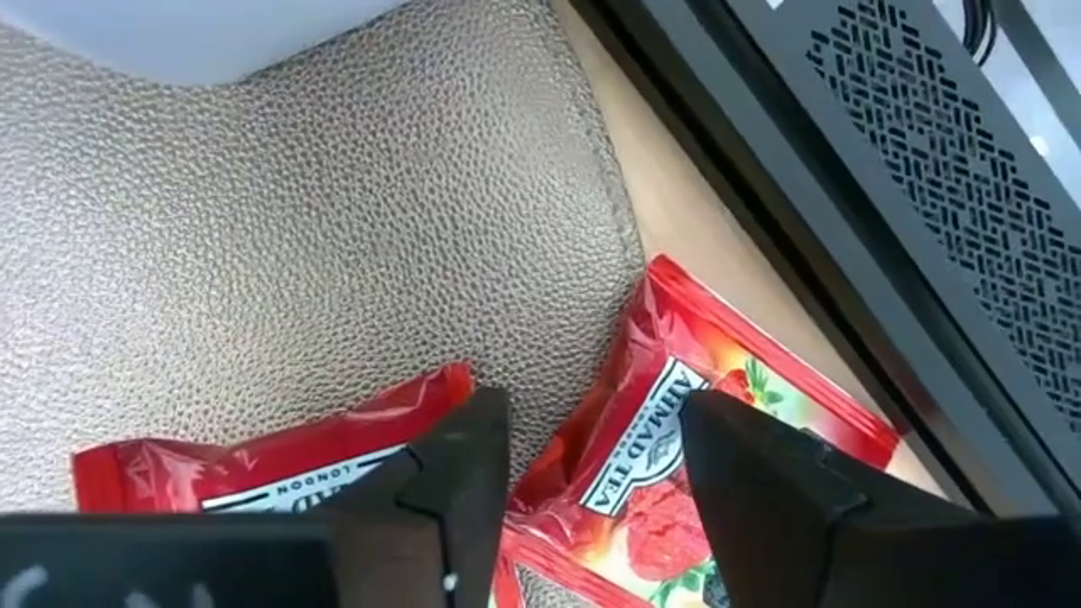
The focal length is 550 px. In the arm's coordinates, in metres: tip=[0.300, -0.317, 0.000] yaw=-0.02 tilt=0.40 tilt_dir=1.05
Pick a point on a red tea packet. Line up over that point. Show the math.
Red tea packet: at (605, 532)
Going straight down, the gripper lands at: (597, 399)
Gap right in the image ≈ 0.000 m
Gap up in the image ≈ -0.025 m
Image right, in the arm's axes = (cos(yaw), sin(yaw)) = (cos(-0.02), sin(-0.02)) = (1.000, -0.020)
Image up, in the arm's axes = (-sin(yaw), cos(yaw)) = (0.020, 1.000)
Move = gap right × image right + gap up × image up = 0.000 × (1.000, -0.020) + (-0.025) × (0.020, 1.000) = (-0.001, -0.025) m
Target = tip + move = (0.300, -0.317) + (-0.001, -0.025) = (0.299, -0.342) m
Length of the move = √((-0.001)² + (-0.025)²) = 0.025 m
Lined up already (within 0.02 m)? 0.025 ≥ 0.02, so no
